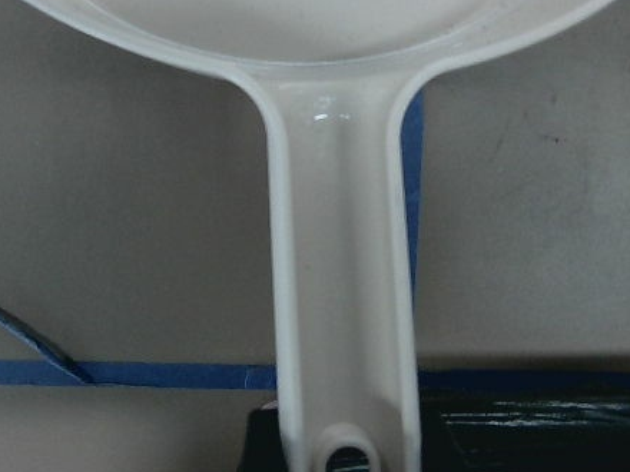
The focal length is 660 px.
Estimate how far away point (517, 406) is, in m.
0.225
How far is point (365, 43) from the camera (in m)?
0.206
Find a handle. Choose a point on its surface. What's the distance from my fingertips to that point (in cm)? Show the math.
Where the fingertips would meet: at (345, 456), depth ≈ 16.0 cm
Handle: at (340, 248), depth ≈ 14.7 cm
Ahead = object depth - fingertip depth = 14.7 - 16.0 = -1.3 cm
Right of the fingertips ≈ -0.2 cm
Down from the fingertips ≈ -5.1 cm
Total distance = √(ahead² + right² + down²) = √((-1.3)² + (-0.2)² + (-5.1)²) = 5.3 cm
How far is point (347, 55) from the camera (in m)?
0.206
